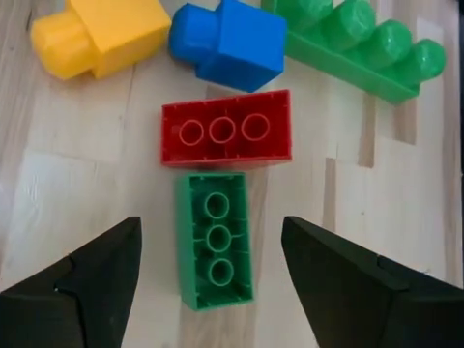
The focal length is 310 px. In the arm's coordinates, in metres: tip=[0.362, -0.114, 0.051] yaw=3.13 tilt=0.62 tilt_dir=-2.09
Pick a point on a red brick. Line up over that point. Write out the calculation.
Red brick: at (227, 128)
Where the gripper would land: (177, 232)
Offset right in the image ≈ 0.021 m
Offset up in the image ≈ 0.050 m
Image right, in the arm's axes = (cos(yaw), sin(yaw)) = (cos(3.13), sin(3.13)) = (-1.000, 0.012)
Image up, in the arm's axes = (-sin(yaw), cos(yaw)) = (-0.012, -1.000)
Move = offset right × image right + offset up × image up = 0.021 × (-1.000, 0.012) + 0.050 × (-0.012, -1.000) = (-0.022, -0.050) m
Target = tip + move = (0.362, -0.114) + (-0.022, -0.050) = (0.340, -0.164) m
Length of the move = √((-0.022)² + (-0.050)²) = 0.055 m
Already lined up (within 0.02 m)? 0.055 ≥ 0.02, so no
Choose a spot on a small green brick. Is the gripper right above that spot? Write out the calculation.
Small green brick: at (215, 252)
Where the gripper would land: (177, 232)
Offset right in the image ≈ 0.019 m
Offset up in the image ≈ -0.011 m
Image right, in the arm's axes = (cos(yaw), sin(yaw)) = (cos(3.13), sin(3.13)) = (-1.000, 0.012)
Image up, in the arm's axes = (-sin(yaw), cos(yaw)) = (-0.012, -1.000)
Move = offset right × image right + offset up × image up = 0.019 × (-1.000, 0.012) + (-0.011) × (-0.012, -1.000) = (-0.019, 0.011) m
Target = tip + move = (0.362, -0.114) + (-0.019, 0.011) = (0.343, -0.103) m
Length of the move = √((-0.019)² + 0.011²) = 0.022 m
Lined up (within 0.02 m)? 0.022 ≥ 0.02, so no
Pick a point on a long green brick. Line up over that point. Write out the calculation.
Long green brick: at (356, 48)
Where the gripper would land: (177, 232)
Offset right in the image ≈ 0.116 m
Offset up in the image ≈ 0.115 m
Image right, in the arm's axes = (cos(yaw), sin(yaw)) = (cos(3.13), sin(3.13)) = (-1.000, 0.012)
Image up, in the arm's axes = (-sin(yaw), cos(yaw)) = (-0.012, -1.000)
Move = offset right × image right + offset up × image up = 0.116 × (-1.000, 0.012) + 0.115 × (-0.012, -1.000) = (-0.117, -0.114) m
Target = tip + move = (0.362, -0.114) + (-0.117, -0.114) = (0.245, -0.228) m
Length of the move = √((-0.117)² + (-0.114)²) = 0.163 m
Already lined up (within 0.02 m)? 0.163 ≥ 0.02, so no
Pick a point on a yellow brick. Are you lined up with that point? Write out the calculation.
Yellow brick: at (101, 38)
Where the gripper would land: (177, 232)
Offset right in the image ≈ -0.041 m
Offset up in the image ≈ 0.082 m
Image right, in the arm's axes = (cos(yaw), sin(yaw)) = (cos(3.13), sin(3.13)) = (-1.000, 0.012)
Image up, in the arm's axes = (-sin(yaw), cos(yaw)) = (-0.012, -1.000)
Move = offset right × image right + offset up × image up = -0.041 × (-1.000, 0.012) + 0.082 × (-0.012, -1.000) = (0.040, -0.082) m
Target = tip + move = (0.362, -0.114) + (0.040, -0.082) = (0.402, -0.196) m
Length of the move = √(0.040² + (-0.082)²) = 0.091 m
Lined up (within 0.02 m)? 0.091 ≥ 0.02, so no
